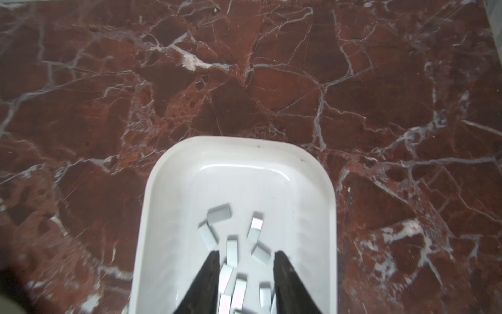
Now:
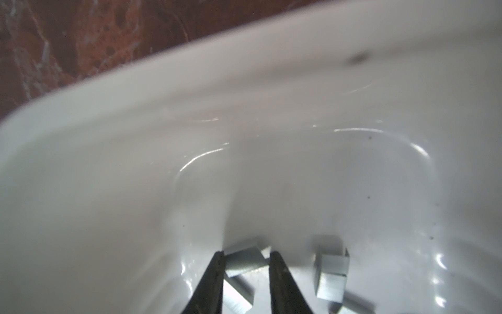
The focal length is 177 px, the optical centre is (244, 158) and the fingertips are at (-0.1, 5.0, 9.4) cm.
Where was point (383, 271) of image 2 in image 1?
[275, 230]
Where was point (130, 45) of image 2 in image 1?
[192, 115]
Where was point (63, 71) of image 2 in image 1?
[155, 113]
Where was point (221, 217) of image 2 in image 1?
[212, 194]
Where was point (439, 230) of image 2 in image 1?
[295, 215]
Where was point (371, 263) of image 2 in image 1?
[270, 226]
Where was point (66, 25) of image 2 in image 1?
[166, 98]
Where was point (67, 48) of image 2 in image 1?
[162, 105]
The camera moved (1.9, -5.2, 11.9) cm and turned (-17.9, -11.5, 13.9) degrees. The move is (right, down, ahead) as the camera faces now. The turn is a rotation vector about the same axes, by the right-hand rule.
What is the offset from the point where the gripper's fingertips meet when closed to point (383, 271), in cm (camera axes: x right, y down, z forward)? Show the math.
In image 1: (275, 230)
Lens distortion: small
Corrected for the turn = (275, 230) rotated by (17.9, 11.5, -13.9) degrees = (320, 160)
Disparity in y = 160 - 271 = -111 px
Pixels from centre = 160 - 158 = 2 px
Depth = (focal length * move down - pixels from centre * move ahead) / disparity = (177 * (-5.2) - 2 * 11.9) / (-111) = (-920.4 - 23.8) / (-111) = -944.2 / (-111) = 8.5 cm
Right of the camera: about 6.7 cm
Down from the camera: about 5.1 cm
From the fingertips = (right, down, depth) - fingertips = (6.7, 5.1, 8.5) - (-0.1, 5.0, 9.4) = (6.8, 0.1, -0.9) cm
Between the fingers? no
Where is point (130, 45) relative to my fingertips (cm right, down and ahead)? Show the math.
In image 1: (192, 115)
Lens distortion: small
Corrected for the turn = (192, 115) rotated by (17.9, 11.5, -13.9) degrees = (208, 65)
Disparity in x = 208 - 130 = 78 px
Pixels from centre = 208 - 244 = -36 px
Depth = (focal length * move right - pixels from centre * move ahead) / disparity = (177 * 1.9 - (-36) * 11.9) / 78 = (336.3 - (-428.4)) / 78 = 764.7 / 78 = 9.8 cm
Right of the camera: about -6.3 cm
Down from the camera: about -5.8 cm
From the fingertips = (right, down, depth) - fingertips = (-6.3, -5.8, 9.8) - (-0.1, 5.0, 9.4) = (-6.2, -10.8, 0.4) cm
Between the fingers? no
